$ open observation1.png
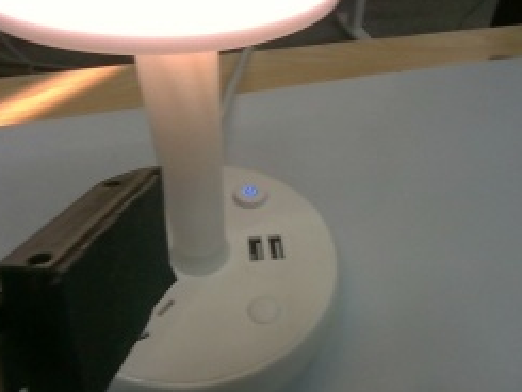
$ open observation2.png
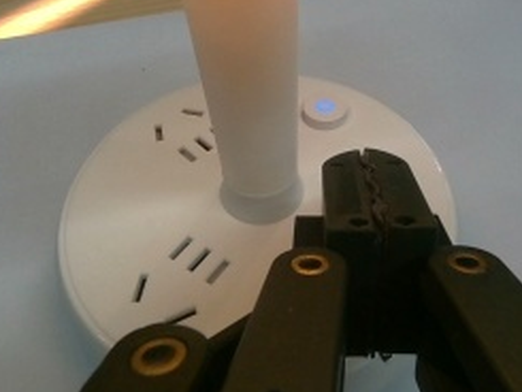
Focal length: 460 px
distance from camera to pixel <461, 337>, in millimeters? ~59 millimeters
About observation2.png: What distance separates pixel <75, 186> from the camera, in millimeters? ~144 millimeters
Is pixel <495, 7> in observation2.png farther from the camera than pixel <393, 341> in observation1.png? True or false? true
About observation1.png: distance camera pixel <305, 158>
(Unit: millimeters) ~289 millimeters
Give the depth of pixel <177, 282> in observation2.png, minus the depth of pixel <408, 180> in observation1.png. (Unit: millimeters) -154 millimeters
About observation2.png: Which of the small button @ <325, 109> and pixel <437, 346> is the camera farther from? the small button @ <325, 109>
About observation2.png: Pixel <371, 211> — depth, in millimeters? ~82 millimeters
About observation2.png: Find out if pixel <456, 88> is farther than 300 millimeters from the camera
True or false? false
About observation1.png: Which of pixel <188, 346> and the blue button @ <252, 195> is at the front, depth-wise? pixel <188, 346>
